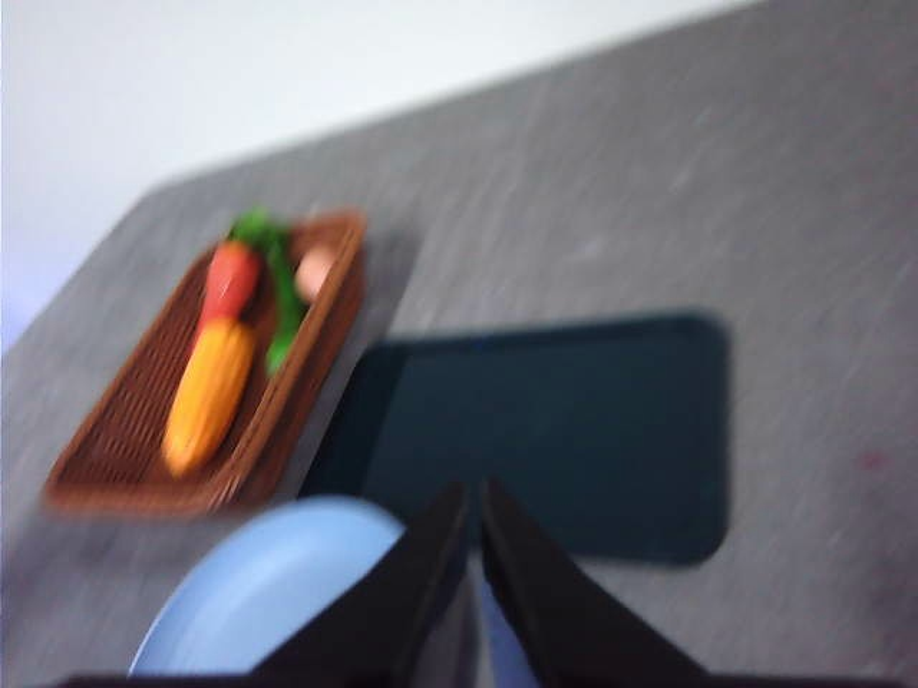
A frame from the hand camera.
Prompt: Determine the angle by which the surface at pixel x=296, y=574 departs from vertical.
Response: approximately 73 deg

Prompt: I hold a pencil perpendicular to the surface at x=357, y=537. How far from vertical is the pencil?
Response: approximately 50 deg

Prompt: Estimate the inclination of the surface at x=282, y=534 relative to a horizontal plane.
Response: approximately 59 deg

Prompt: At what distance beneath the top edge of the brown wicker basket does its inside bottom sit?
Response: approximately 53 mm

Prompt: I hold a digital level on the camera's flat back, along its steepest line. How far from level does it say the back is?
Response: approximately 50 deg

